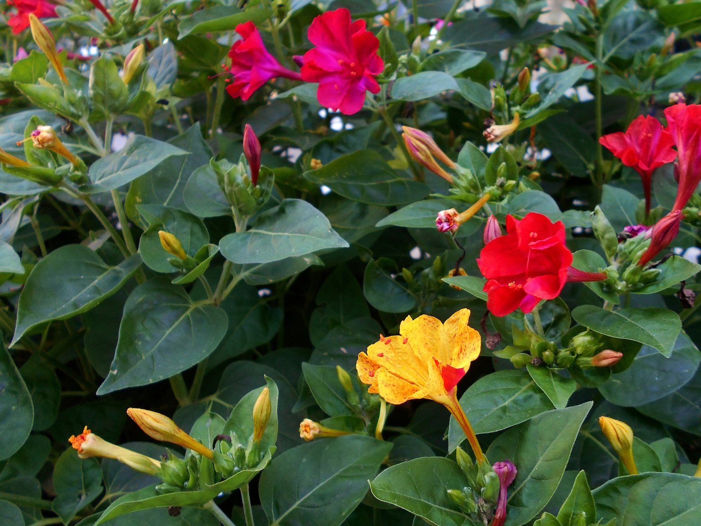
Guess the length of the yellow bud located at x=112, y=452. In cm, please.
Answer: 2.9 centimetres.
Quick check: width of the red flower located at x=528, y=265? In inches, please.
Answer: 1.1 inches.
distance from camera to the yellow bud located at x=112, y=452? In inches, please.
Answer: 7.7 inches.
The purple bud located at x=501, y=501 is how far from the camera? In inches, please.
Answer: 7.0 inches.
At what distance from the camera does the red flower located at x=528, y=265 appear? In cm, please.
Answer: 17.9 centimetres.
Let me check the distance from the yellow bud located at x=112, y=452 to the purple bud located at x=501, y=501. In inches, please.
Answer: 4.7 inches.
